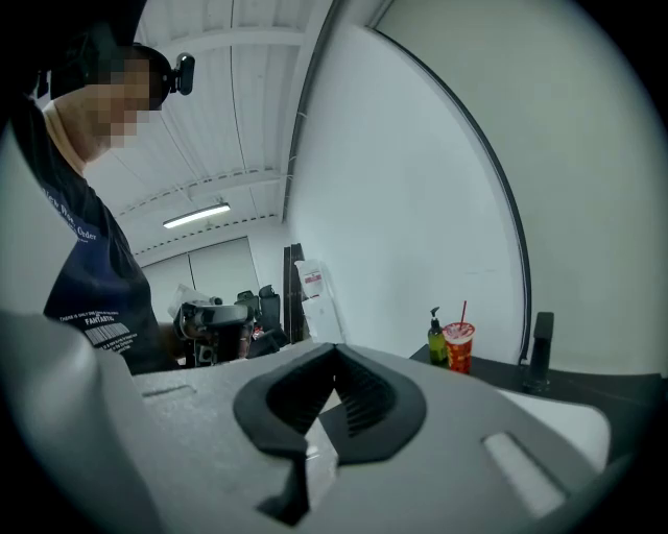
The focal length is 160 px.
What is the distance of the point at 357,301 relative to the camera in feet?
4.120

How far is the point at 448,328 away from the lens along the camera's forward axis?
384mm

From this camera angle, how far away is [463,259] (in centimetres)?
43.1

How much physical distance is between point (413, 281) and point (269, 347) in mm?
1739

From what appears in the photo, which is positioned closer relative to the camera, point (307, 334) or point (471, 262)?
point (471, 262)

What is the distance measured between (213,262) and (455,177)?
15.431 ft

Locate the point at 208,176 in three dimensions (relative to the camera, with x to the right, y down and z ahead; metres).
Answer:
(-1.827, -1.291, 1.763)

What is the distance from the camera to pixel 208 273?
11.328 feet

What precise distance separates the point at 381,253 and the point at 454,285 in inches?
16.47

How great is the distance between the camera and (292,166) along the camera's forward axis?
6.926 ft

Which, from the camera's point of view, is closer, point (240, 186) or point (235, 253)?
point (240, 186)

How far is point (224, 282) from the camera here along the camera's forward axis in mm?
3590

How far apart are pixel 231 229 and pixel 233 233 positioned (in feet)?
0.340

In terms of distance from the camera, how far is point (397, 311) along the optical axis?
2.693ft

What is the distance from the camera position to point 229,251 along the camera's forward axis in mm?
3679

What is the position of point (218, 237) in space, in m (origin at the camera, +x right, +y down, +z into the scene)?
(-2.965, -0.713, 3.527)

